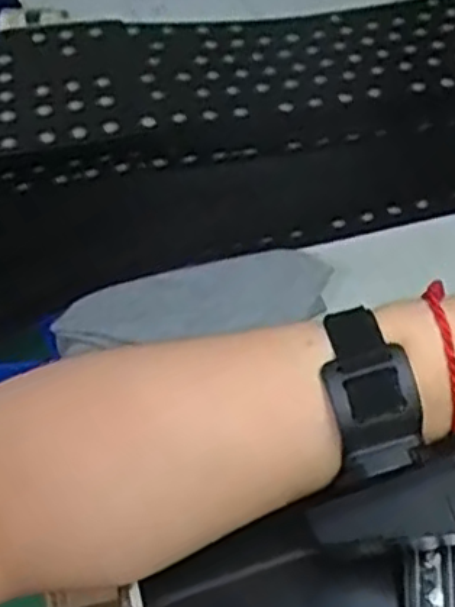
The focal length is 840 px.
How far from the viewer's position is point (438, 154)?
1.832ft

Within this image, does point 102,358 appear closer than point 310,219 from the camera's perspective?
Yes

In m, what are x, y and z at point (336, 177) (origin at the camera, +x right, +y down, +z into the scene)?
(0.071, -0.081, 0.550)

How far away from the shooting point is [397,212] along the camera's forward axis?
0.559m

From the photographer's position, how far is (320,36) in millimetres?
627

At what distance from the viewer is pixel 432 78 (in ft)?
1.867

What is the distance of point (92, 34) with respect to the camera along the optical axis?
612 mm

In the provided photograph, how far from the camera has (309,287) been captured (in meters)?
0.509

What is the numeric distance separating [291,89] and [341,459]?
0.301 m

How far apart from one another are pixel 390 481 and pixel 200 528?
0.087m

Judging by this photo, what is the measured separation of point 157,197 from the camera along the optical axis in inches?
21.28

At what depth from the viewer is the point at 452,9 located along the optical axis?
634 millimetres

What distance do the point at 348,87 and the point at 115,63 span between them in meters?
0.158

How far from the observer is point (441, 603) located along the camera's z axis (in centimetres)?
33.3

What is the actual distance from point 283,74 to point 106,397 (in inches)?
12.38

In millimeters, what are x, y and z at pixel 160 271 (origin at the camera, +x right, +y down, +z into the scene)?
(-42, -19, 528)

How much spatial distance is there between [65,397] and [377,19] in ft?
1.324

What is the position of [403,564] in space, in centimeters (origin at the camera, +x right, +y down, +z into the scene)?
(7.6, 11.3, 35.1)

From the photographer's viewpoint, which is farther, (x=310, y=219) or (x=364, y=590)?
(x=310, y=219)

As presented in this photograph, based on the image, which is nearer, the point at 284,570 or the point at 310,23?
the point at 284,570

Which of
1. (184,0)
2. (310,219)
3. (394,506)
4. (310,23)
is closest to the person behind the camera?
(394,506)

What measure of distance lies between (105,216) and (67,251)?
33mm

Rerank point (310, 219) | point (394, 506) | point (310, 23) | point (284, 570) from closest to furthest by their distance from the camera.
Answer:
point (394, 506)
point (284, 570)
point (310, 219)
point (310, 23)
